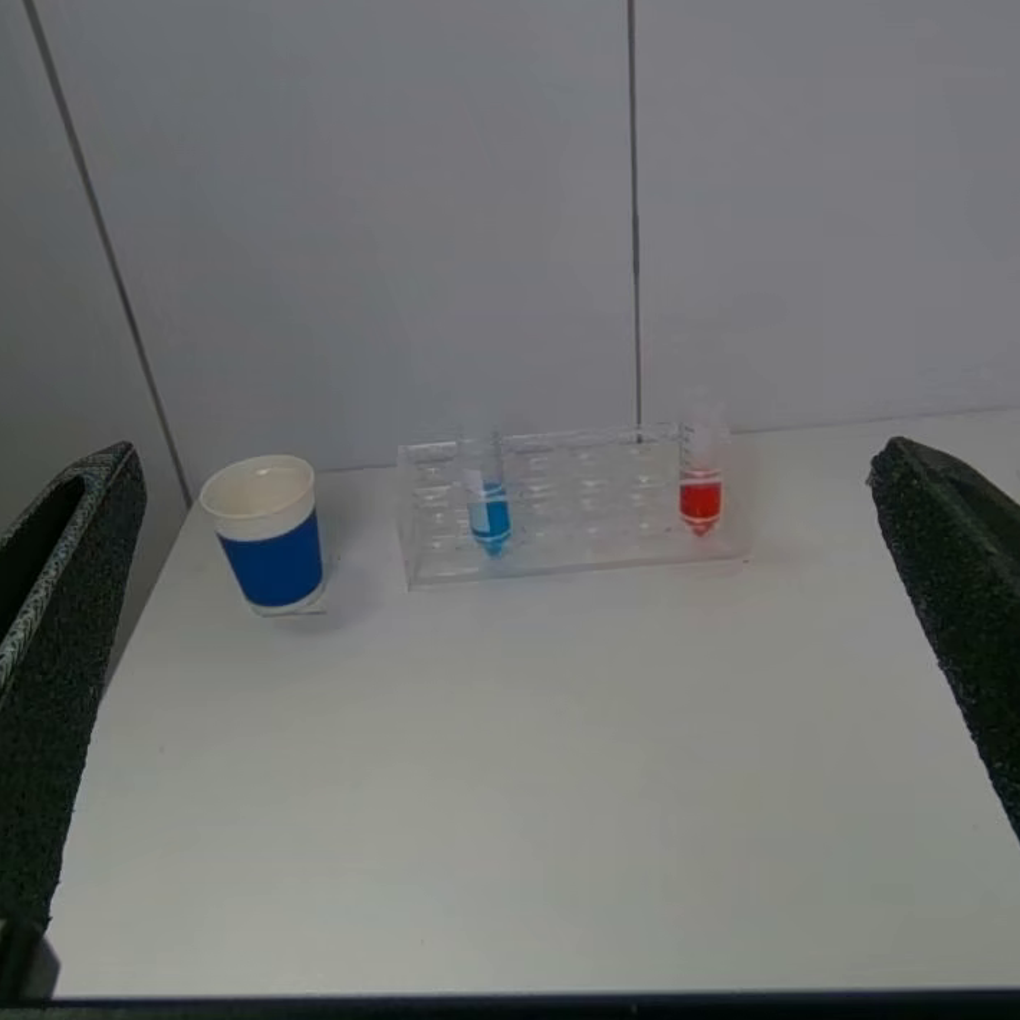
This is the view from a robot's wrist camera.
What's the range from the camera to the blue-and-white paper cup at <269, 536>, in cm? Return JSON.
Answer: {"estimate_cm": 62.5}
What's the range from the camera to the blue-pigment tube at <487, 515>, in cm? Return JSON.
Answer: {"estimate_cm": 66.3}
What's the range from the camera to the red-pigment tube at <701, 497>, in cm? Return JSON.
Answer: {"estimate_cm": 63.1}
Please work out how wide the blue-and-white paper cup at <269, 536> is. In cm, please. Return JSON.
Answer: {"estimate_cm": 7.0}
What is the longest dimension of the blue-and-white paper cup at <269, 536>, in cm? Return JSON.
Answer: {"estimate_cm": 11.1}
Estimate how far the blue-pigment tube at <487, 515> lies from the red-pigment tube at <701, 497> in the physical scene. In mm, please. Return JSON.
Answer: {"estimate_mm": 148}
